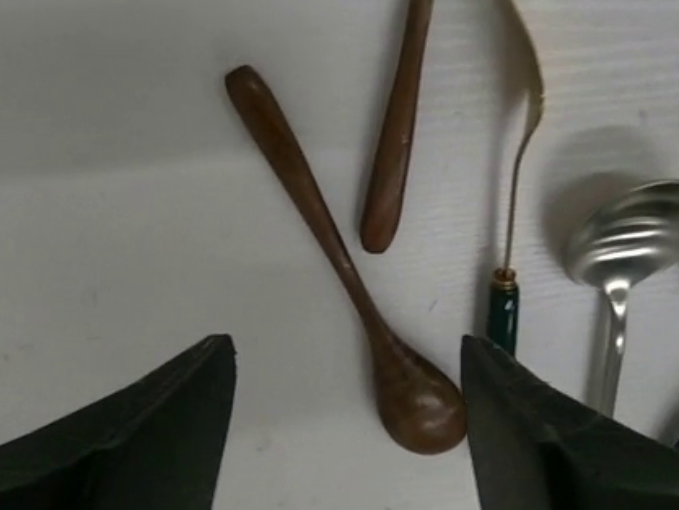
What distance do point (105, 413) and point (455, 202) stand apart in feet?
0.46

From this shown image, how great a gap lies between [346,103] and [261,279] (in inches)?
2.53

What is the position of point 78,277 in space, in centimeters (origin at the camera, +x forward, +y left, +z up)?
(21.1, 8.5, -0.8)

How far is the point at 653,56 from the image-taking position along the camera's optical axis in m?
0.19

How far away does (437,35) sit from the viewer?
0.609 feet

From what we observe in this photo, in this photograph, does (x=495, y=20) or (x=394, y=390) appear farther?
(x=394, y=390)

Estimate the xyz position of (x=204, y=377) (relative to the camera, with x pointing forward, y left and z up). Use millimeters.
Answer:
(123, 26, -24)

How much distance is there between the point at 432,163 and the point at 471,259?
37 millimetres

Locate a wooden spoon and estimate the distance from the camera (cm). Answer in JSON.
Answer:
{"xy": [414, 400], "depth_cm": 23.1}

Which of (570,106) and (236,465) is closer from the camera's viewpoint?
(570,106)

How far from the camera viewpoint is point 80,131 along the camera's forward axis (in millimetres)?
192

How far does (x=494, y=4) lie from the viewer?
0.601 ft

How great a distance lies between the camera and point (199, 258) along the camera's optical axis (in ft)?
0.69

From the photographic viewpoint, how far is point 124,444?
85 mm

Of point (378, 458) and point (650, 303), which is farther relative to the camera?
point (378, 458)

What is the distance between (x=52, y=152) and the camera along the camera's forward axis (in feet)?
0.64

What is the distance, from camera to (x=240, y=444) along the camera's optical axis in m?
0.24
